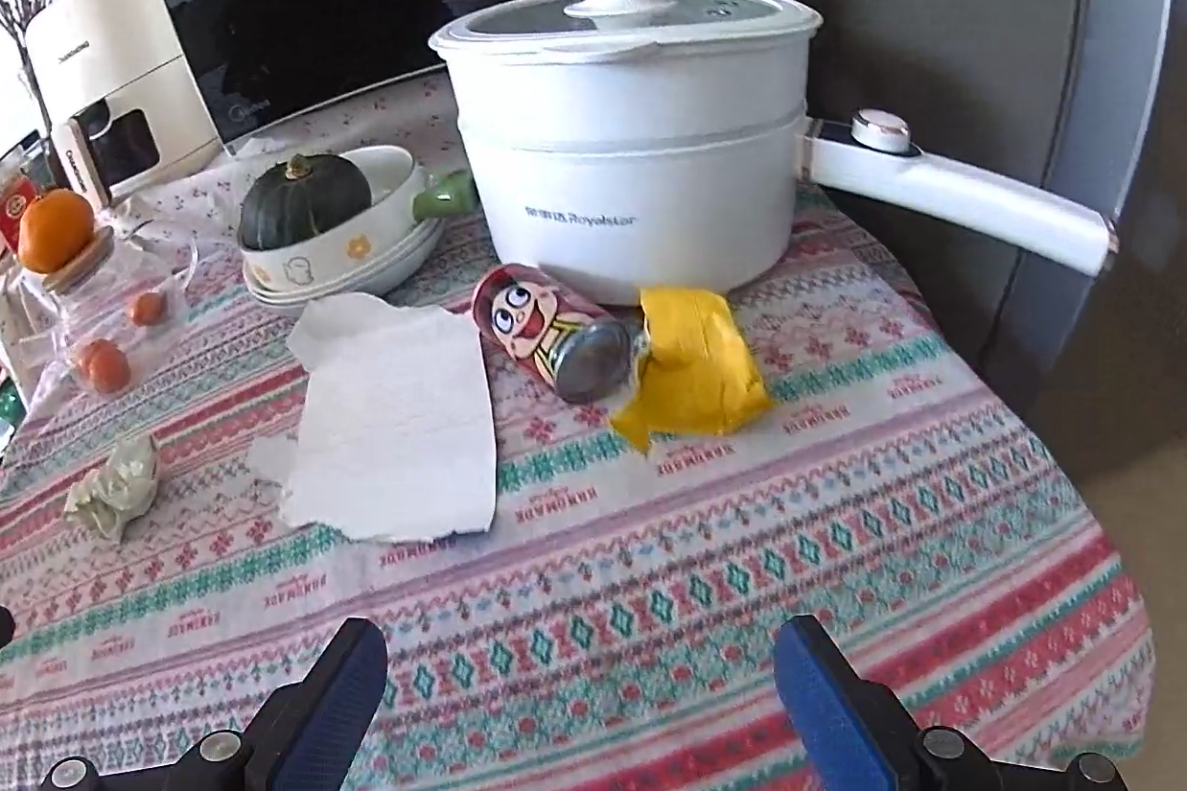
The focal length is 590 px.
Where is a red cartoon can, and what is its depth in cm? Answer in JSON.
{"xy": [550, 341], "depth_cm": 28.6}
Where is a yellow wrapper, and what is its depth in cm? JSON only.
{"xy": [689, 370], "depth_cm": 28.8}
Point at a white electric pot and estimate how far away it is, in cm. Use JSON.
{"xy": [637, 150], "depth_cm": 25.9}
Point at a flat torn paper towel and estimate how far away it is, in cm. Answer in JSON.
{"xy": [397, 428], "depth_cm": 32.2}
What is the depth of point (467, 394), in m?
0.331
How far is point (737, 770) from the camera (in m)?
0.196
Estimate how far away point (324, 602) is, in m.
0.263
